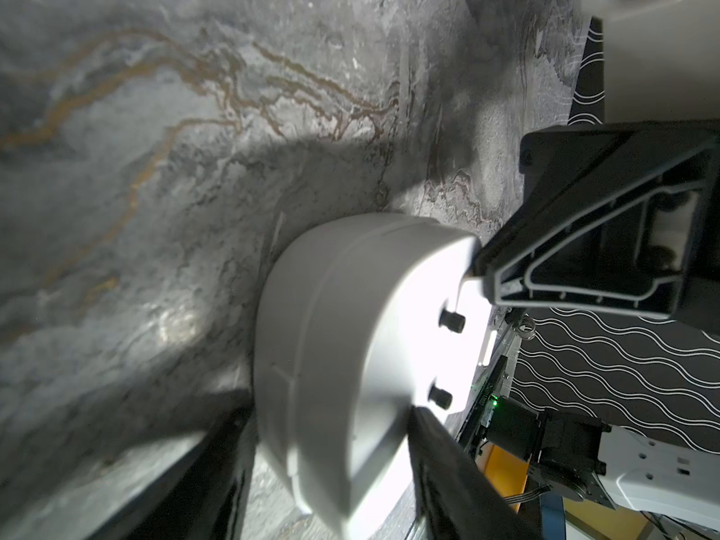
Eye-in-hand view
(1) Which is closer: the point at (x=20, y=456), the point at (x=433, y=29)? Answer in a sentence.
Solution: The closer one is the point at (x=20, y=456).
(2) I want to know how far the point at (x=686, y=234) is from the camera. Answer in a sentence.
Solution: I'd estimate 13.9 cm.
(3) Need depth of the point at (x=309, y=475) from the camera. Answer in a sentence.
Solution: Its depth is about 8.1 cm.
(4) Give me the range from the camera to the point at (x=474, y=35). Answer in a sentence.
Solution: The depth is 15.0 cm.
